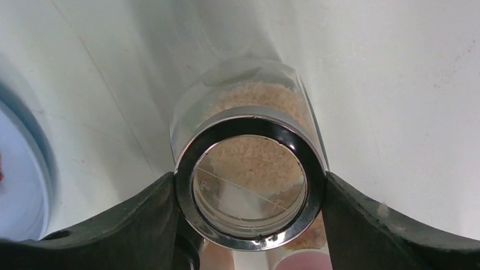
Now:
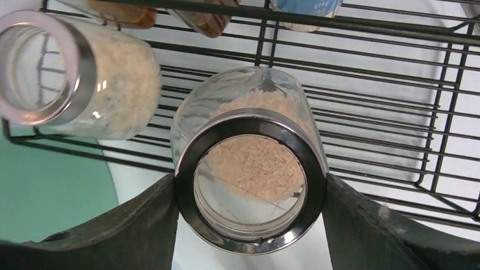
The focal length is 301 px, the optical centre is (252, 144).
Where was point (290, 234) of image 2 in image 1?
moved
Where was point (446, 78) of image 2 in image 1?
out of view
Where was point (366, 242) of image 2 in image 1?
on the gripper
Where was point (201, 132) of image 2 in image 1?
moved
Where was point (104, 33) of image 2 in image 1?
out of view
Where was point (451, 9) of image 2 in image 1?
out of view
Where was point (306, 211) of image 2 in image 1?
moved
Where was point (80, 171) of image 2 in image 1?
out of view
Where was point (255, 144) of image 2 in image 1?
moved
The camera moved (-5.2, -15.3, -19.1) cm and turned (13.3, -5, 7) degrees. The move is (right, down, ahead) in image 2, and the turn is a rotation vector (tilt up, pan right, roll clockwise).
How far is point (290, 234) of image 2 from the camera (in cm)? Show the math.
In image 1: it moved, so can't triangulate
Estimated depth ≈ 13.8 cm
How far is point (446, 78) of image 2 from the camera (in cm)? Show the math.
In image 1: out of view, so can't triangulate
Estimated depth ≈ 37.4 cm
